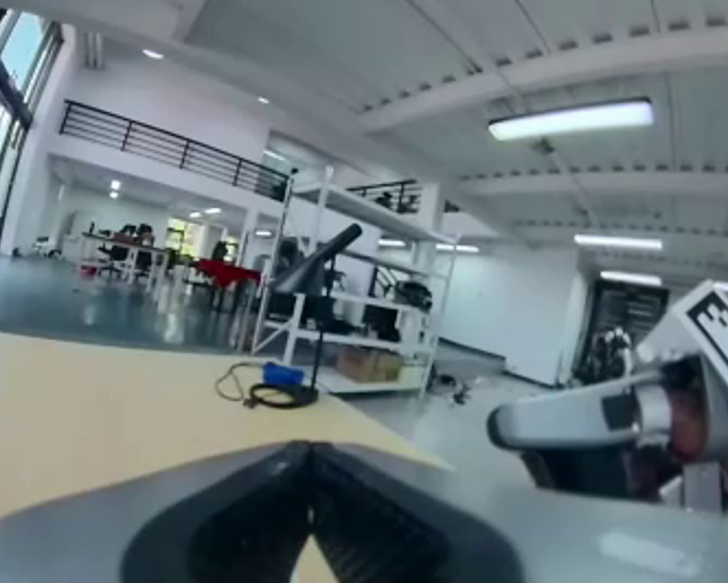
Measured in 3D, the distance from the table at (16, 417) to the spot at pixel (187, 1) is 2323 mm.
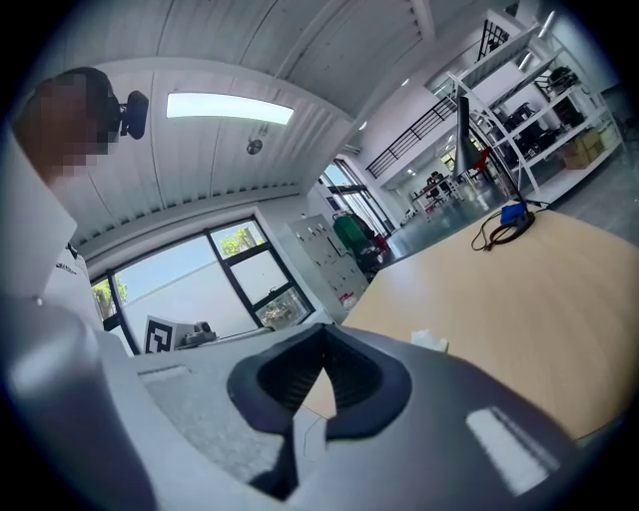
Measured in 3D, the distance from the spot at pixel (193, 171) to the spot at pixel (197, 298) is 1641 mm.
